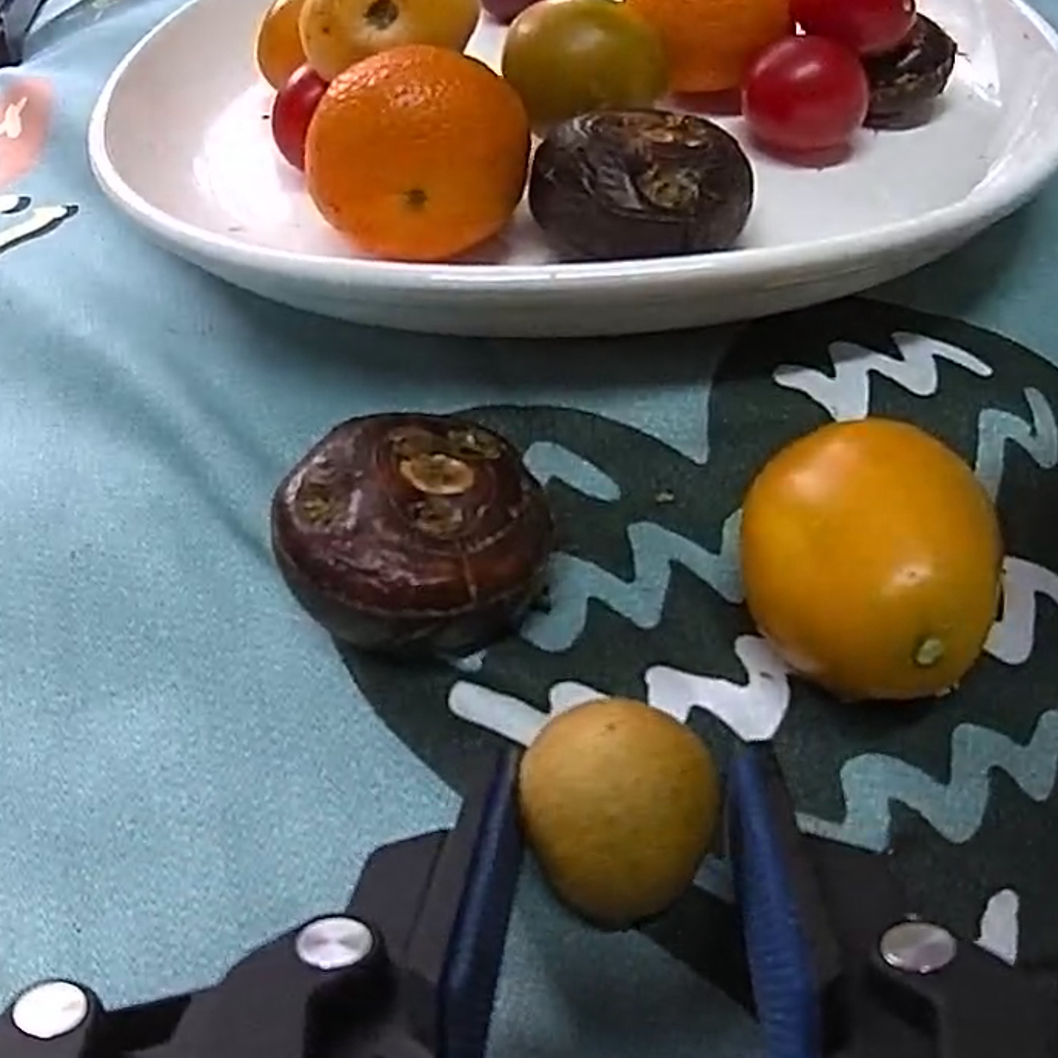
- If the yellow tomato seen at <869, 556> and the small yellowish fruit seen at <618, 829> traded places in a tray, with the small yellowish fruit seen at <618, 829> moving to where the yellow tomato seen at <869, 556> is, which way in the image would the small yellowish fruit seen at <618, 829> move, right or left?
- Right.
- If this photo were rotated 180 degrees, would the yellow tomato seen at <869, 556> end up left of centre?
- Yes.
